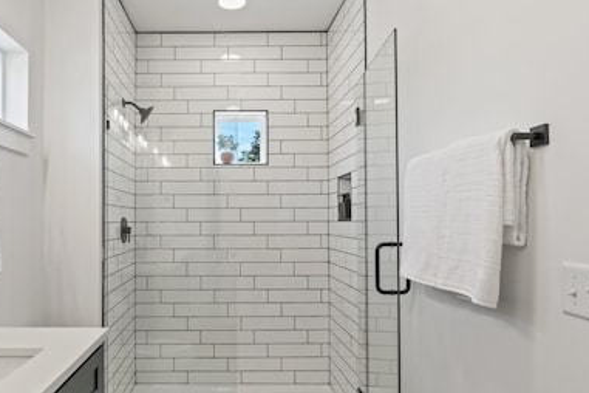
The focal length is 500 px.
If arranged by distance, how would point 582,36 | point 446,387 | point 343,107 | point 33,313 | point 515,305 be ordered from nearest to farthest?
point 582,36 < point 515,305 < point 446,387 < point 33,313 < point 343,107

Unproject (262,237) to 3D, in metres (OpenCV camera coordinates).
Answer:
(-0.25, 0.30, 3.59)

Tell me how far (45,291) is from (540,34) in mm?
2301

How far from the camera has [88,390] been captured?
4.71 feet

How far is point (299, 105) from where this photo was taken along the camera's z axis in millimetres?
3671

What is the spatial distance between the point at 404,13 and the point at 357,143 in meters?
0.77

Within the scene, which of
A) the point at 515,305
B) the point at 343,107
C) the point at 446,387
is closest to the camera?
the point at 515,305

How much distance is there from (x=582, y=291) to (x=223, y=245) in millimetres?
2106

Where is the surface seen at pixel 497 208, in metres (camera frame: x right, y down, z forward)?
(0.51, 0.03, 1.36)

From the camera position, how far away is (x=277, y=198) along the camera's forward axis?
362cm

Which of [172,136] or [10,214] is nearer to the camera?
[10,214]

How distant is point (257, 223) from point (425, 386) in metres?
1.85

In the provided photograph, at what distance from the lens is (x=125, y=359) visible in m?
2.82

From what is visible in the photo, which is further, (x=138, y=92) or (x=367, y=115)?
(x=138, y=92)

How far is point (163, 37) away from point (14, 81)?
4.95 ft

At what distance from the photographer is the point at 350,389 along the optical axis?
3037 mm

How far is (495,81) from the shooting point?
154 centimetres

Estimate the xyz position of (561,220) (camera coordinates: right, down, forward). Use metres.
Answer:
(0.61, 0.06, 1.25)

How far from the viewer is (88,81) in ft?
8.14

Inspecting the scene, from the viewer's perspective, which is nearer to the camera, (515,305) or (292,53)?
(515,305)

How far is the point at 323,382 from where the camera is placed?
3559 mm

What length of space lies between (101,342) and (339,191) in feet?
6.99

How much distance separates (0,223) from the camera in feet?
6.44
